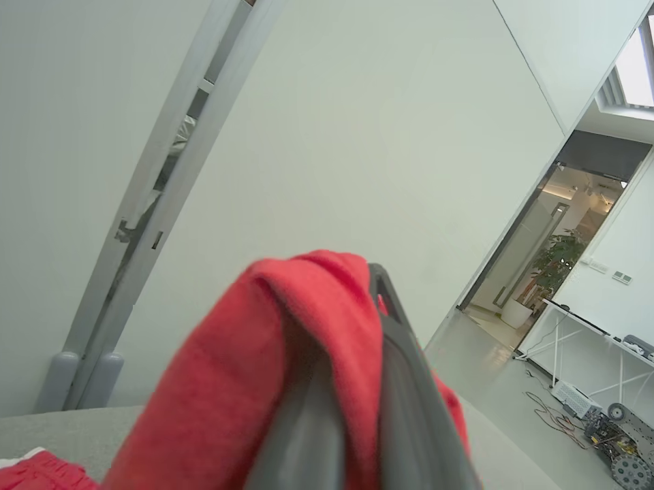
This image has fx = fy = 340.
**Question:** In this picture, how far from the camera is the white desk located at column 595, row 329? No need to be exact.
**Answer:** 114 in

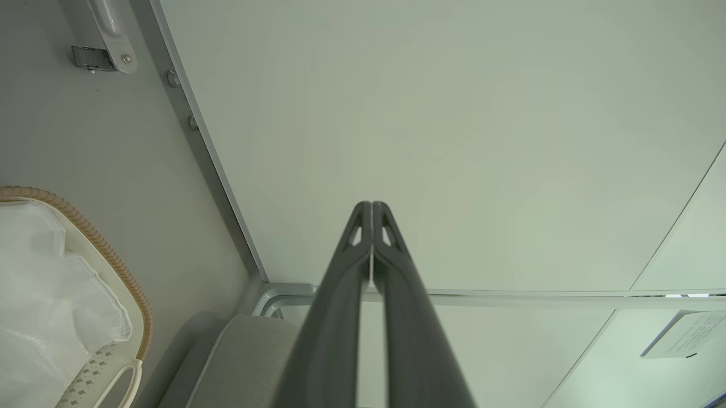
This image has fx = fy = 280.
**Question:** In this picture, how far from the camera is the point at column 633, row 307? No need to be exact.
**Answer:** 30 in

